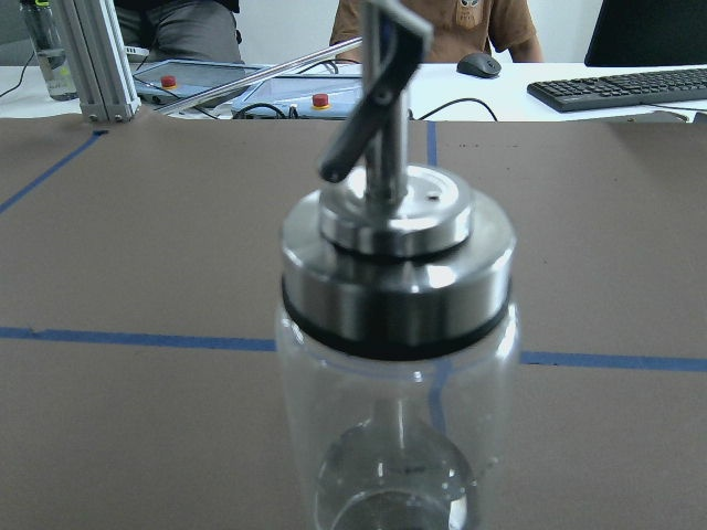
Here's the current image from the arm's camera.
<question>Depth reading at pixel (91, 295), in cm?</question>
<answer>36</answer>
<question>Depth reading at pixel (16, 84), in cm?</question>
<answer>119</answer>
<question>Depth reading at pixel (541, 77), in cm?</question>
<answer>112</answer>
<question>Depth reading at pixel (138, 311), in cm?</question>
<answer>35</answer>
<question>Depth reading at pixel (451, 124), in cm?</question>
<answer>62</answer>
